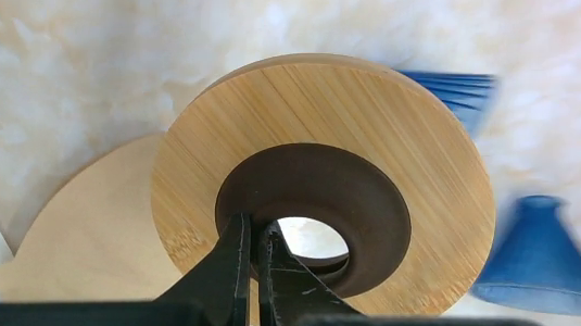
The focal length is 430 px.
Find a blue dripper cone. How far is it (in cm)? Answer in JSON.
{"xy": [537, 271], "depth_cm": 29.8}
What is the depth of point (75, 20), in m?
0.253
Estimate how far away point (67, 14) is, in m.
0.251
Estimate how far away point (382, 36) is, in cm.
30.4
